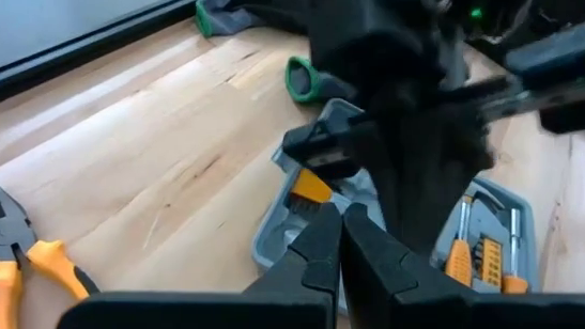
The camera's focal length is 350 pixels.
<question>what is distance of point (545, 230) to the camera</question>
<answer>About 15.4 in.</answer>
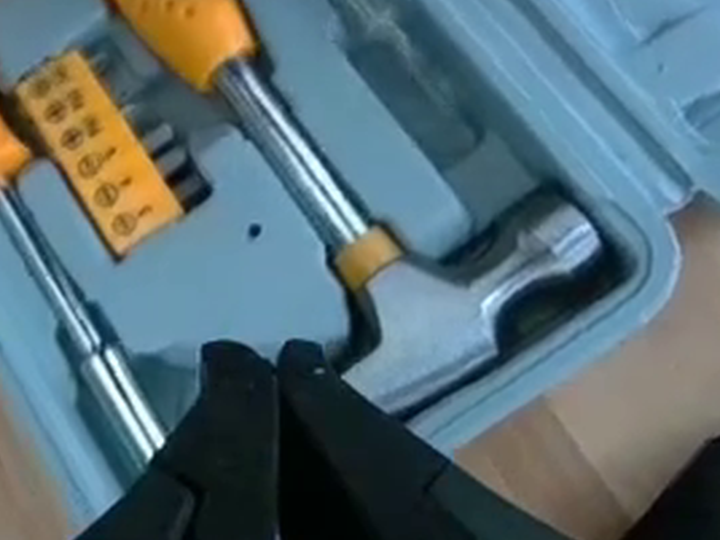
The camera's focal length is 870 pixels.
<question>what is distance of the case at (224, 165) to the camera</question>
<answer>About 7.0 in.</answer>
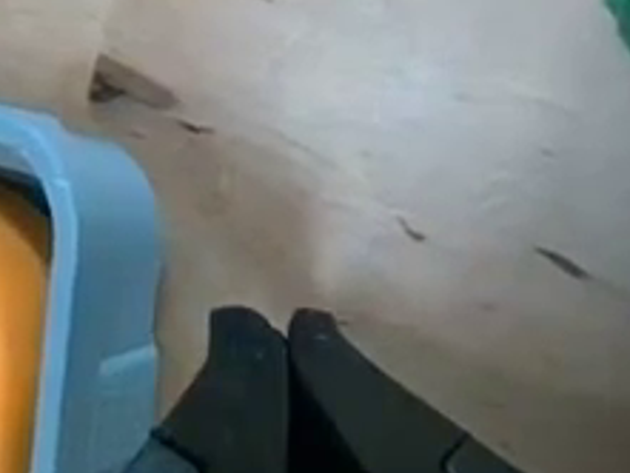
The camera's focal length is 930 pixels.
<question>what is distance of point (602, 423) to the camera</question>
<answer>About 3.7 in.</answer>
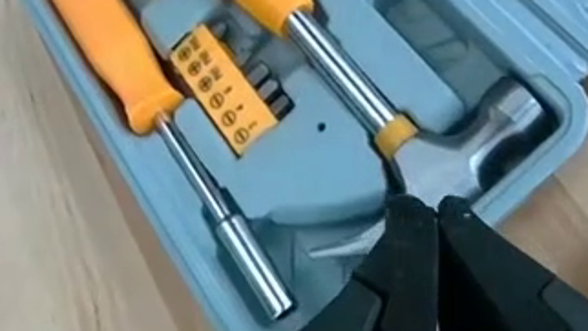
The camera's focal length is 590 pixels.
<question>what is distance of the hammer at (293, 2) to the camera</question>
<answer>About 7.3 in.</answer>
